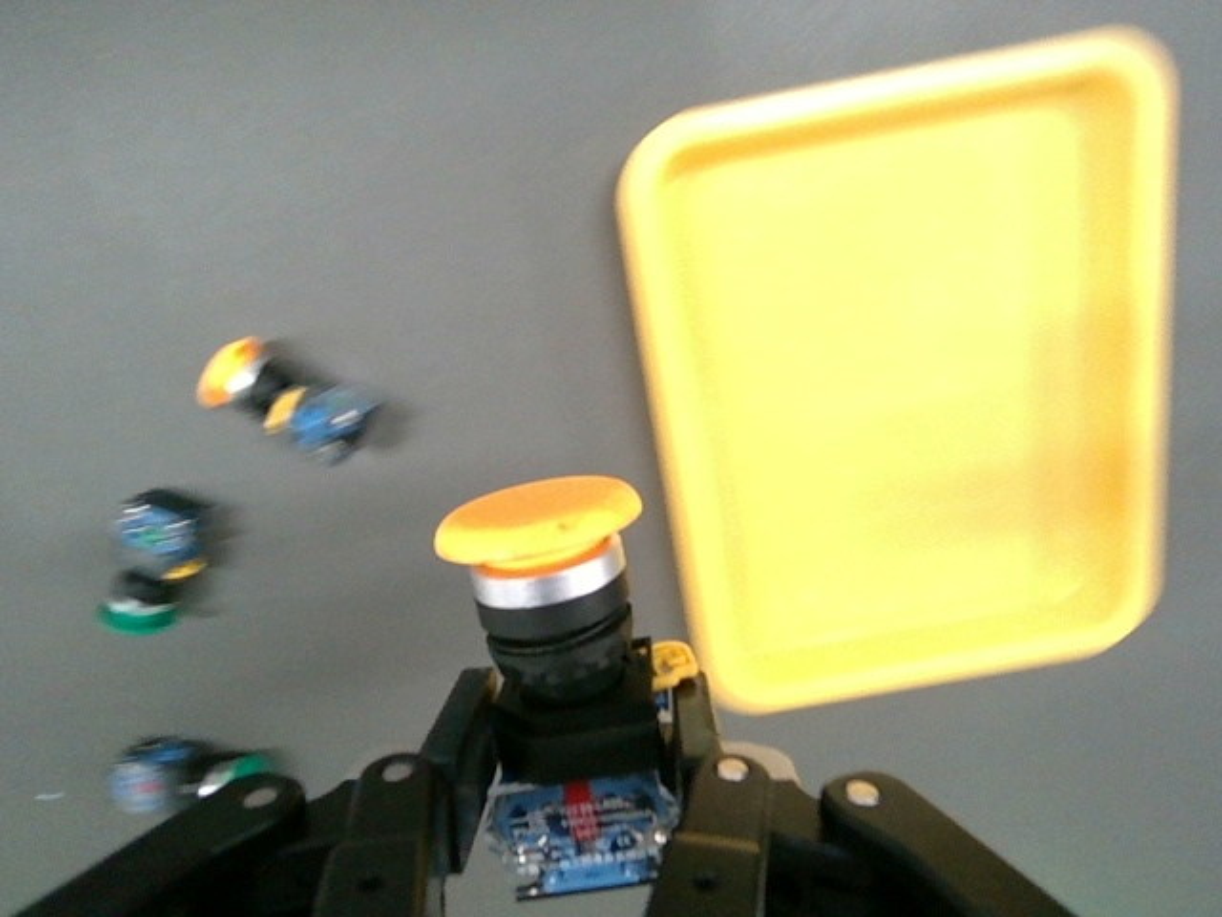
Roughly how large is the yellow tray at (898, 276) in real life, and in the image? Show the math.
Physical size ≈ 34.0 cm
Edges: (883, 74), (987, 673)
Size in the image = √((987 - 883)² + (673 - 74)²) = 608 px
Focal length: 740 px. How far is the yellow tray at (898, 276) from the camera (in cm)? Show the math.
Depth = focal length · physical size / size in the image = 740 · 34.0 / 608 = 41.4 cm
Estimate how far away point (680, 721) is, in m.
0.136
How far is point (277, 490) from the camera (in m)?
0.432
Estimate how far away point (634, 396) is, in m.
0.418
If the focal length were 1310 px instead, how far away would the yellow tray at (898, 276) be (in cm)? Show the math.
Depth = focal length · physical size / size in the image = 1310 · 34.0 / 608 = 73.3 cm
